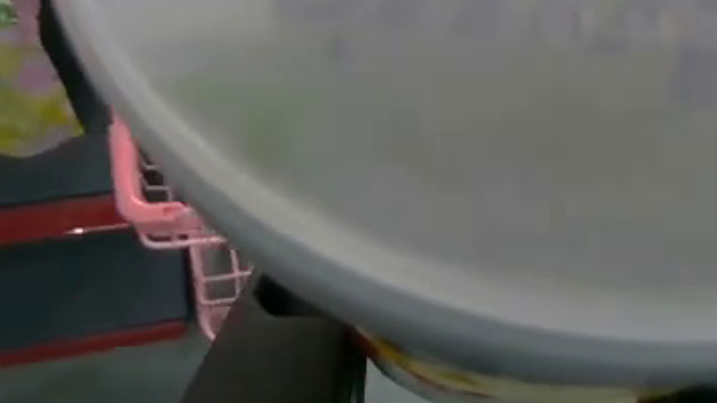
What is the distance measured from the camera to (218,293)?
1083 mm

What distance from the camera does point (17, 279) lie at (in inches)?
41.58

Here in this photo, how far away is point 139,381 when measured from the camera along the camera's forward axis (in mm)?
1142

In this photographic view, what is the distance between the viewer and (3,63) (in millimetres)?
591

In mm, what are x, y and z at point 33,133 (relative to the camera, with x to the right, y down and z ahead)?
(-315, -68, 682)

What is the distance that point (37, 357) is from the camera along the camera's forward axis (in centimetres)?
108.4

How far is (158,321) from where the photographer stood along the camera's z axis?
1.06 metres

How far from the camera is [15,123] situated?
0.66 meters

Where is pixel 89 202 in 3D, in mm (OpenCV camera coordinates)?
(-270, -1, 709)

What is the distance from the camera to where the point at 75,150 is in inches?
28.18

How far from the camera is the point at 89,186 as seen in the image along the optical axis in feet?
2.32
